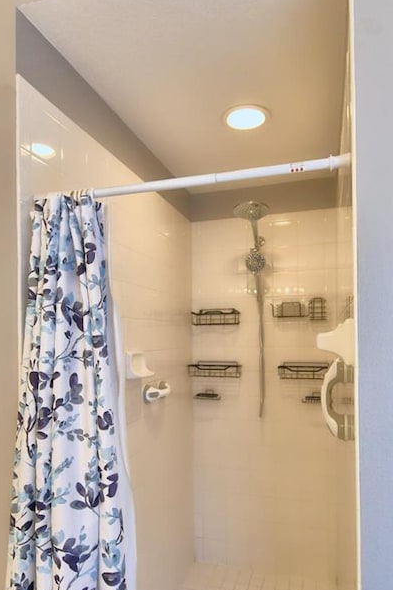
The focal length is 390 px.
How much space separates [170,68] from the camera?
1.52 meters

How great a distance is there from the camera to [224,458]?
8.00 feet

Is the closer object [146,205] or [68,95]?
[68,95]

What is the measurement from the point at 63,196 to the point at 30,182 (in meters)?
0.18

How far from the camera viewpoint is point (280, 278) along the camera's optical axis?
2.45 metres

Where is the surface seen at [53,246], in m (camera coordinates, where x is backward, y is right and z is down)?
(-1.11, -0.41, -0.13)

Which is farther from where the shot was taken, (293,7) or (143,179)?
(143,179)

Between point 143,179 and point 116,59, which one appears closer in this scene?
point 116,59

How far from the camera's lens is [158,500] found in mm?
1910

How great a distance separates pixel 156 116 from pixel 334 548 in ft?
8.17

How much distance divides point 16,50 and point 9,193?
42 cm

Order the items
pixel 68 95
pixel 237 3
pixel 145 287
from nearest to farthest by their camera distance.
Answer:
pixel 237 3
pixel 68 95
pixel 145 287

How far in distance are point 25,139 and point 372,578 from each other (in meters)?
1.45

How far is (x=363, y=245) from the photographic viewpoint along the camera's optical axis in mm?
868

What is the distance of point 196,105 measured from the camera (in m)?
1.76

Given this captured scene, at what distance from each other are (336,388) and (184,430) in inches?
48.1

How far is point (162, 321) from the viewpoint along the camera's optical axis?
2.10 metres

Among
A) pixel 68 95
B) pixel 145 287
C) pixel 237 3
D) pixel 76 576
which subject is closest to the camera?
pixel 76 576

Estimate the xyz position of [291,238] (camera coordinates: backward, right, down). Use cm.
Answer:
(-247, 58, -33)

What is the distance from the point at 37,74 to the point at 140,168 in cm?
76

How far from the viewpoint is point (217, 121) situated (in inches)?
74.5

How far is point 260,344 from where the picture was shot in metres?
2.43

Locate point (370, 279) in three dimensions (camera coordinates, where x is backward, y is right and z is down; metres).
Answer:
(-0.86, 0.37, -0.03)
